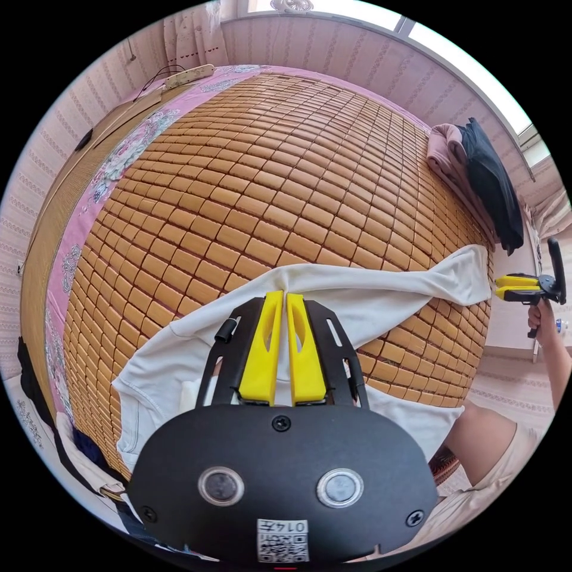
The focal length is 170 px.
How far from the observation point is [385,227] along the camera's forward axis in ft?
1.051

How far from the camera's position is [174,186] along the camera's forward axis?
293mm

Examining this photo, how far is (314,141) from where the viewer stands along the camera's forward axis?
1.098ft

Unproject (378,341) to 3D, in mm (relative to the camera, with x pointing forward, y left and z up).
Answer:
(292, -175, -100)

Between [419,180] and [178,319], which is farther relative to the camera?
[419,180]

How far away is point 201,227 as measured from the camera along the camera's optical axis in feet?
0.950

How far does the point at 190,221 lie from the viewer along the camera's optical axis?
0.950 feet

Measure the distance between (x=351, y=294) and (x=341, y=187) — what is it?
241 mm

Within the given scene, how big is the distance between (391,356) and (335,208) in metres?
0.328

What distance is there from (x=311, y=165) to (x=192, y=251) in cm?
32.4

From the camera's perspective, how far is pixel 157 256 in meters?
0.277

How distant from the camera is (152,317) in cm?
26.3

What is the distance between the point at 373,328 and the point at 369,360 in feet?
0.215

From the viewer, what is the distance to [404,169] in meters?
0.356

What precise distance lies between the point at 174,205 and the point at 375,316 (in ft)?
1.554

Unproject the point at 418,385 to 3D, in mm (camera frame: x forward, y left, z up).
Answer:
(291, -312, -229)

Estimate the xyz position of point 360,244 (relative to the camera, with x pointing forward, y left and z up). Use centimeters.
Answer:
(31.0, -14.4, 9.2)

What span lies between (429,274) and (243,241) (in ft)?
1.289

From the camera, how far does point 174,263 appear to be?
279 millimetres
